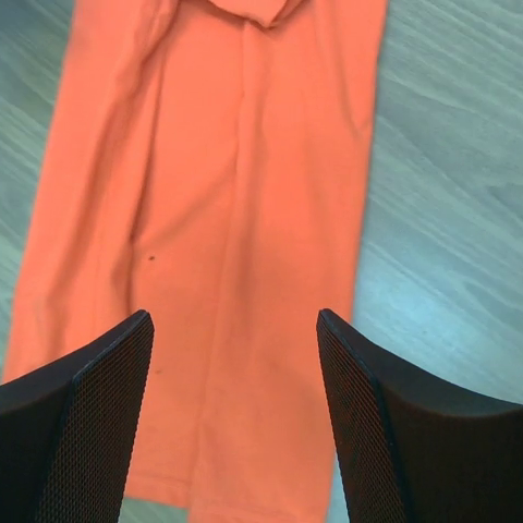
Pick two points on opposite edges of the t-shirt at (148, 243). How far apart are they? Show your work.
Physical size ≈ 24.2 cm
Edge pixels: (30, 229), (356, 269)
Apparent size = √((356 - 30)² + (269 - 229)²) = 328 px
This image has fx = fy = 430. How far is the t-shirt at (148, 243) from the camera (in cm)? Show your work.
Distance = focal length × physical size / apparent size = 430 × 24.2 / 328 = 31.7 cm
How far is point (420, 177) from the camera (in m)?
0.282
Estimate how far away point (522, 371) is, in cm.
26.6
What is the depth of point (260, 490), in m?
0.289
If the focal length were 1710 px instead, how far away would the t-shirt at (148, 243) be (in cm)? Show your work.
Distance = focal length × physical size / apparent size = 1710 × 24.2 / 328 = 126.2 cm
